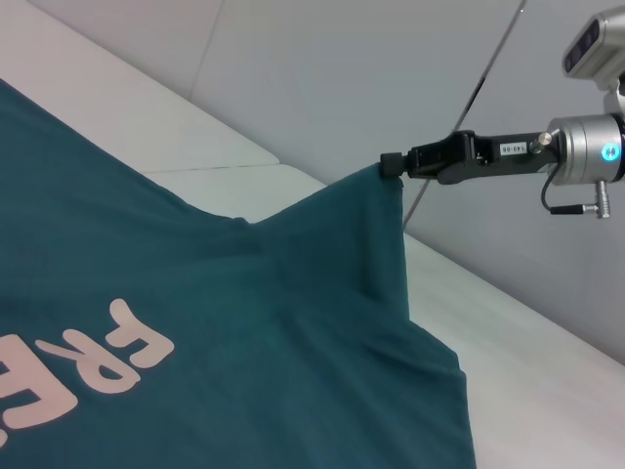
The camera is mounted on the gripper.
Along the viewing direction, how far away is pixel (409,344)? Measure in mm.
Somewhere near 441 millimeters.

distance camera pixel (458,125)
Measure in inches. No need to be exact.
Roughly 29 inches.

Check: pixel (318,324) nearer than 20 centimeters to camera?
No

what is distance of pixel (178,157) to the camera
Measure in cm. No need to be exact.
Close to 65 centimeters.

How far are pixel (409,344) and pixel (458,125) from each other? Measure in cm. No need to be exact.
I'd say 39 centimeters.

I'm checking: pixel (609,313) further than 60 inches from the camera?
No

